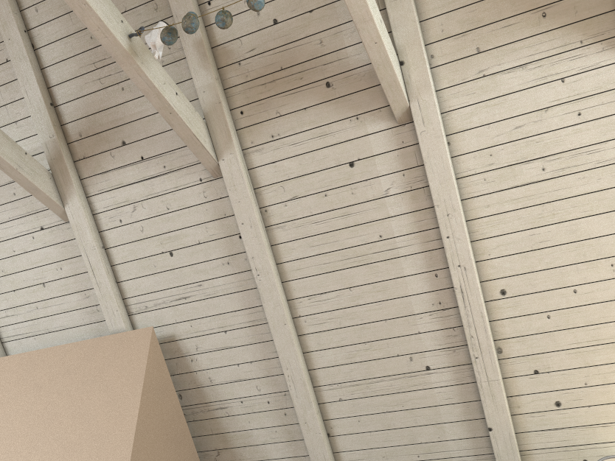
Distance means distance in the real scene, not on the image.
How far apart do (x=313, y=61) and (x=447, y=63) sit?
374 mm

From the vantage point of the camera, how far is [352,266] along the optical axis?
198cm

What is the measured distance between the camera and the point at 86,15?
1.60 m

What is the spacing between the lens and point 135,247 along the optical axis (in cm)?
221

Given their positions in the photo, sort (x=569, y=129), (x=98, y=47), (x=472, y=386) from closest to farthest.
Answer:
(x=569, y=129) → (x=472, y=386) → (x=98, y=47)

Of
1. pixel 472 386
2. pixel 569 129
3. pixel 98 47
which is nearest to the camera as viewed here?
pixel 569 129

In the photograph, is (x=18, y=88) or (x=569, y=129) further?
(x=18, y=88)

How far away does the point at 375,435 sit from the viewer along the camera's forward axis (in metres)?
2.07

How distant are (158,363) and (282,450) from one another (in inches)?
20.5

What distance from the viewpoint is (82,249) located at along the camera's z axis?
2223 mm

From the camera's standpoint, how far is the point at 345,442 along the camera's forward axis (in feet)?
6.93

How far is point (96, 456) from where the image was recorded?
1.96m

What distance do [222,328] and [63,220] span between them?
2.21 feet

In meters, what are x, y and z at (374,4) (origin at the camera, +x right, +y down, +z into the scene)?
(0.16, -0.54, 1.62)

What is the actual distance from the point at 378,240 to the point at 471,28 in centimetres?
63

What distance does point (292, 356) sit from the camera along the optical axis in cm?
206

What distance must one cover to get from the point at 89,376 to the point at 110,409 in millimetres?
178

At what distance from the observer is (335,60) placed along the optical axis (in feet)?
6.16

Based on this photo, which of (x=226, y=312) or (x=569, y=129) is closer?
(x=569, y=129)

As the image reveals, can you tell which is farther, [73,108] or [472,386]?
[73,108]

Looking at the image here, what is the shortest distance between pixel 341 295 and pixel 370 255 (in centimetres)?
16

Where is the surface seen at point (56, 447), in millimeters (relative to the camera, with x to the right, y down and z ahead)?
(-815, 703, 2049)

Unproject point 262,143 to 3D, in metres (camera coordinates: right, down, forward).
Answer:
(-0.14, -0.26, 2.00)
